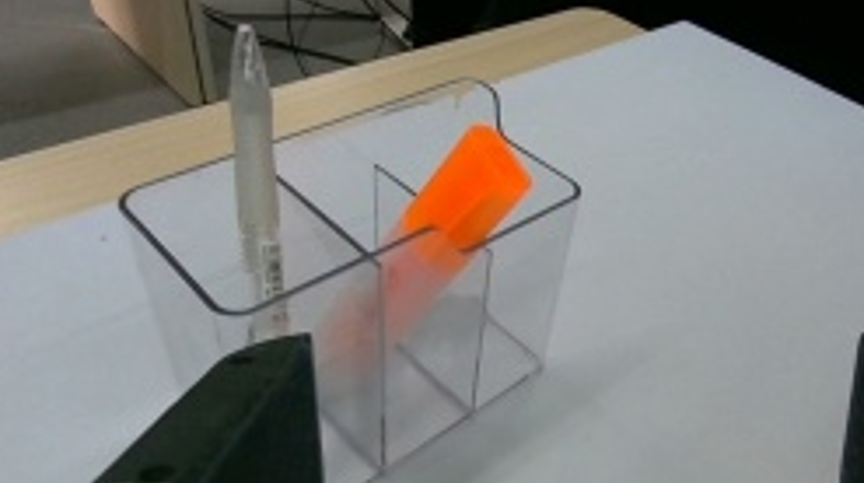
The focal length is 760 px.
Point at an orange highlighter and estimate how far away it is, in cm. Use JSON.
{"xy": [477, 187], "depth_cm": 21.5}
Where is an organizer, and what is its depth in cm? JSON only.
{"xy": [404, 383], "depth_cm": 24.0}
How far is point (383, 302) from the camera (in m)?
0.207
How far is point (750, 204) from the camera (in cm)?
42.0
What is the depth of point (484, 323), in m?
0.254
